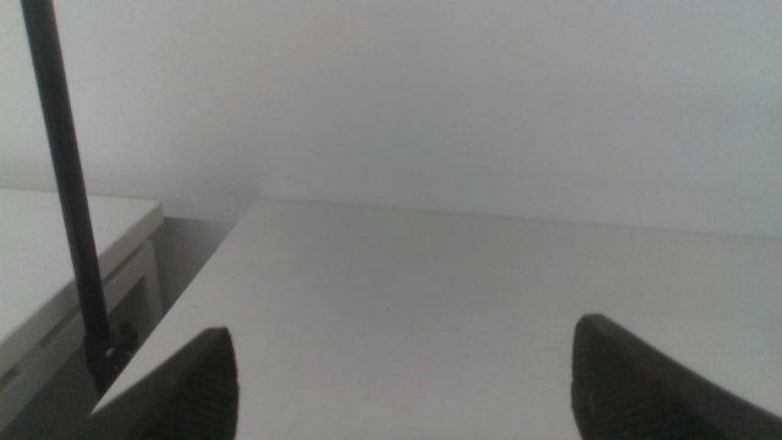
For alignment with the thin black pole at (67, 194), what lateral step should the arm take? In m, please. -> 0.251 m left
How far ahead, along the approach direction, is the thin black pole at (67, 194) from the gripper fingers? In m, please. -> 0.306 m
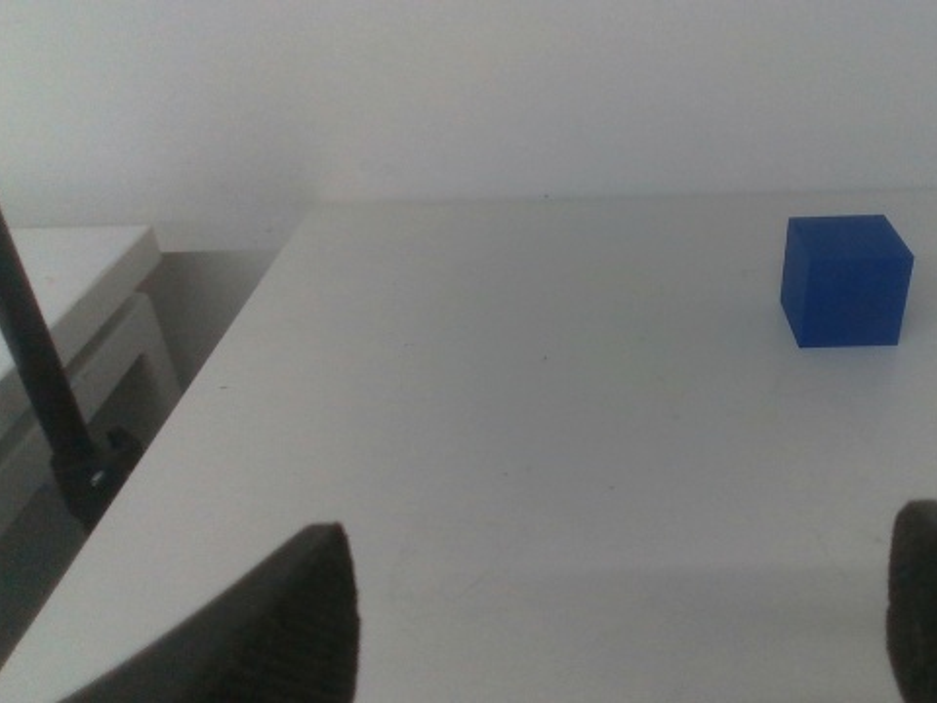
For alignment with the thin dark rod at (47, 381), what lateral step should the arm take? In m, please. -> 0.282 m left
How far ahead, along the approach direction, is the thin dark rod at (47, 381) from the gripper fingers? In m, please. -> 0.314 m
